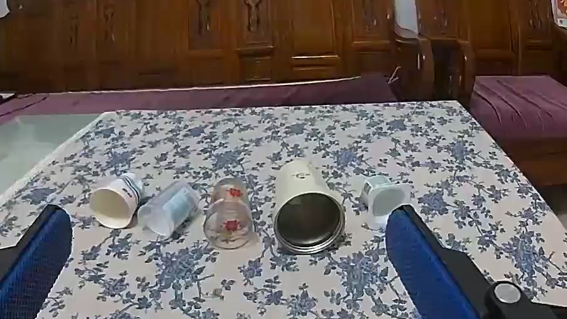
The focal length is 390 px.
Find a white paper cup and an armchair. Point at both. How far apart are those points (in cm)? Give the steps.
White paper cup: pixel (116, 199), depth ~ 55.7 cm
Armchair: pixel (539, 85), depth ~ 115.7 cm
Gap across the image ~ 140.4 cm
Depth gap = 115.7 - 55.7 = 60.0 cm
Straight-line distance = sqrt(gap across the image**2 + depth gap**2) = sqrt(140.4**2 + 60.0**2) = 152.7 cm
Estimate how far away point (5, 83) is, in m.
2.05
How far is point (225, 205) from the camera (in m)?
0.50
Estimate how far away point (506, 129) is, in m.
0.92
